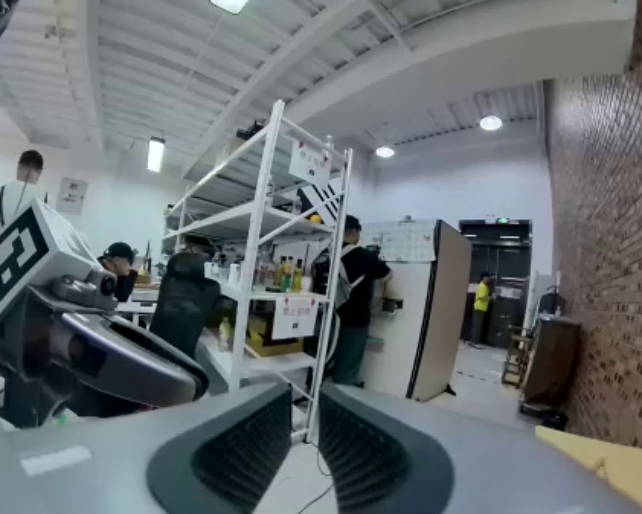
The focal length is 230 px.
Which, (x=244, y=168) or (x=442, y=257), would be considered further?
(x=442, y=257)

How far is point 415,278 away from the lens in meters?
1.990

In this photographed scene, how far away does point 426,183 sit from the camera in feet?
19.233

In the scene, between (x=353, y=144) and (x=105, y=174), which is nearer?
(x=105, y=174)

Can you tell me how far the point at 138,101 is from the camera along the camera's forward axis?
78.43 inches

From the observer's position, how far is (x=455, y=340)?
7.439 ft

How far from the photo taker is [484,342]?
4527 mm

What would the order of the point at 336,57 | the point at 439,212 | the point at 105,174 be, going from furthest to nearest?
1. the point at 439,212
2. the point at 105,174
3. the point at 336,57

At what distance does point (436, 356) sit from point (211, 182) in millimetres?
2595

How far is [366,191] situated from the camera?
21.422ft

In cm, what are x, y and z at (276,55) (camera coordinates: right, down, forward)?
(-32.3, -161.6, 151.4)

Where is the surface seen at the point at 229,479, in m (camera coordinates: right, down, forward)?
(-0.030, 0.077, 0.056)

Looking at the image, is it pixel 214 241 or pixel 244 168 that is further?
pixel 214 241

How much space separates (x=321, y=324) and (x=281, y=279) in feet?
1.309

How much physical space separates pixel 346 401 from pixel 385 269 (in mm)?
1790

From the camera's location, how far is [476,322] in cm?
457.2

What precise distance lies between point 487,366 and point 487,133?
5.437 meters

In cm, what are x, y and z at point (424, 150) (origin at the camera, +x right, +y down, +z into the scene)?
(293.2, -301.1, 602.3)

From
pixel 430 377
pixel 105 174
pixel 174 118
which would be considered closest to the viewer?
pixel 430 377

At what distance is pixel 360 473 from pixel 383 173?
24.282 ft

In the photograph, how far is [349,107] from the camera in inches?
64.98

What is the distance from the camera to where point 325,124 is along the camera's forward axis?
1891 mm

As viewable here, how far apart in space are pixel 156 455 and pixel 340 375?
195.8 centimetres
